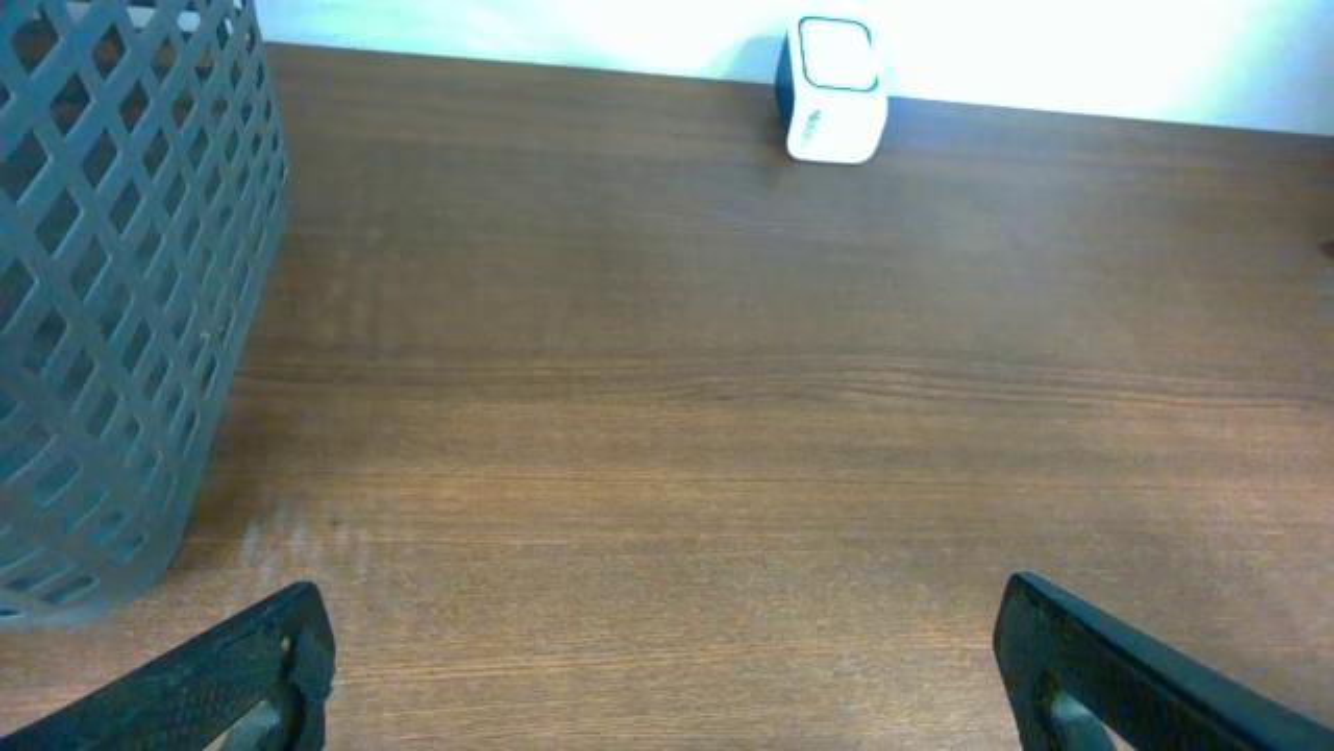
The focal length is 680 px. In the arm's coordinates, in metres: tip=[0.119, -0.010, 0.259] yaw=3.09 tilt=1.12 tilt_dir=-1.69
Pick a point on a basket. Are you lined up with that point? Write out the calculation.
Basket: at (140, 128)
Where the gripper would land if lowered straight down: below the picture
Error right in the picture ≈ -0.210 m
Error up in the picture ≈ 0.218 m
Picture right, in the arm's axes = (cos(yaw), sin(yaw)) = (cos(3.09), sin(3.09)) = (-0.999, 0.052)
Picture up, in the arm's axes = (-sin(yaw), cos(yaw)) = (-0.052, -0.999)
Move = error right × picture right + error up × picture up = -0.210 × (-0.999, 0.052) + 0.218 × (-0.052, -0.999) = (0.198, -0.229) m
New position = tip + move = (0.119, -0.010) + (0.198, -0.229) = (0.317, -0.239) m
Length of the move = √(0.198² + (-0.229)²) = 0.303 m
Lined up (within 0.02 m)? 0.303 ≥ 0.02, so no
